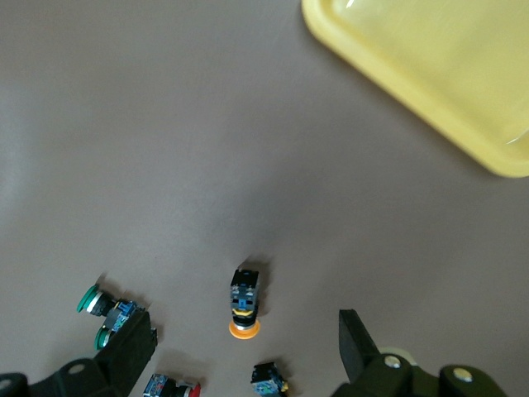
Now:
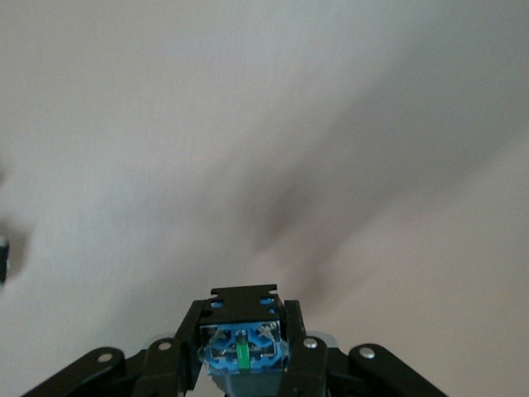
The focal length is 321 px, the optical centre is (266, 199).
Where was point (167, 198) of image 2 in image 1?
[220, 309]
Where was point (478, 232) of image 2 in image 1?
[385, 313]
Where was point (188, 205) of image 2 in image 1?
[230, 311]
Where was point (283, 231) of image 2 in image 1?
[279, 319]
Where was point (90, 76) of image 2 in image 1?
[177, 265]
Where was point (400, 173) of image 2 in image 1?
[333, 290]
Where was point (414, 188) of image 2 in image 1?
[343, 296]
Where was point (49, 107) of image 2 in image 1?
[162, 277]
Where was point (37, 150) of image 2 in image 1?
[160, 294]
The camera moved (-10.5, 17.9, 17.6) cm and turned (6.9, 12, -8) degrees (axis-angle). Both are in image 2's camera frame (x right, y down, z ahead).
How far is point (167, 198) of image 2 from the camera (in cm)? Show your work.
Match in image 1: (220, 309)
Lens distortion: small
Without the rotation = (220, 309) rotated by (-6.9, -12, 8) degrees = (124, 349)
Shift in y = 349 - 198 = 151 px
Pixels from centre = 349 - 199 = 150 px
Depth = (focal length * move down - pixels from centre * move ahead) / shift = (321 * 17.9 - 150 * 17.6) / 151 = (5745.9 - 2640) / 151 = 3105.9 / 151 = 20.6 cm
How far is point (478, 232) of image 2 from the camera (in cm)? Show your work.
Match in image 1: (385, 313)
Lens distortion: small
Without the rotation = (385, 313) rotated by (-6.9, -12, 8) degrees = (298, 363)
Shift in x = 298 - 478 = -180 px
Pixels from centre = 298 - 266 = 32 px
Depth = (focal length * move right - pixels from centre * move ahead) / shift = (321 * (-10.5) - 32 * 17.6) / (-180) = (-3370.5 - 563.2) / (-180) = -3933.7 / (-180) = 21.9 cm
